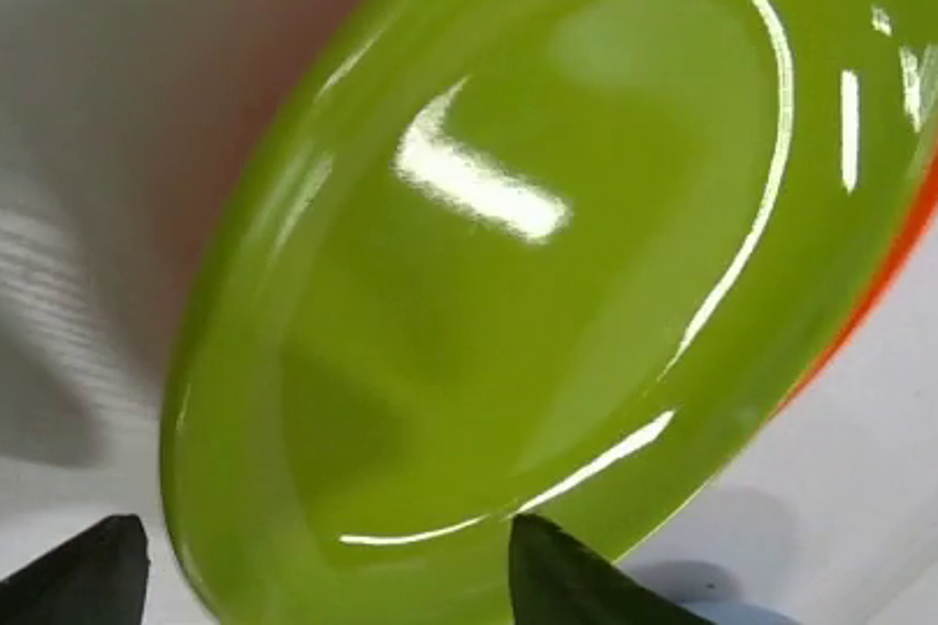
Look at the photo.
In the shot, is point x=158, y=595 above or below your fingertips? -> Below
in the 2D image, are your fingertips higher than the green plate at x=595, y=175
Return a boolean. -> False
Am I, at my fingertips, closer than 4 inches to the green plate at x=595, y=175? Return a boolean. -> True
